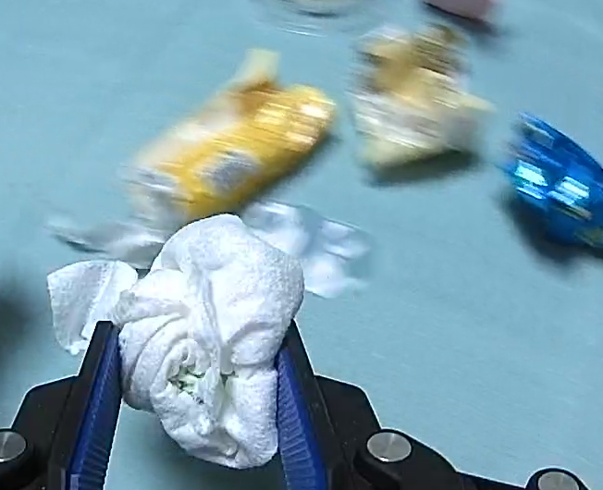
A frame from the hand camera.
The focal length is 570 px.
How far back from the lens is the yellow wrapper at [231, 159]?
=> 20.6cm
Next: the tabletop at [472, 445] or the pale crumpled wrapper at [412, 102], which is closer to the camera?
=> the tabletop
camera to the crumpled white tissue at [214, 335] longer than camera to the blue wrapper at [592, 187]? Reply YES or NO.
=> NO
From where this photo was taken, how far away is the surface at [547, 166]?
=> 20.3cm
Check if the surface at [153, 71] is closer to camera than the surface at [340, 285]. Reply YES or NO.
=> NO
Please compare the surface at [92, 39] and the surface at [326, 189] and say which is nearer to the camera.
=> the surface at [326, 189]
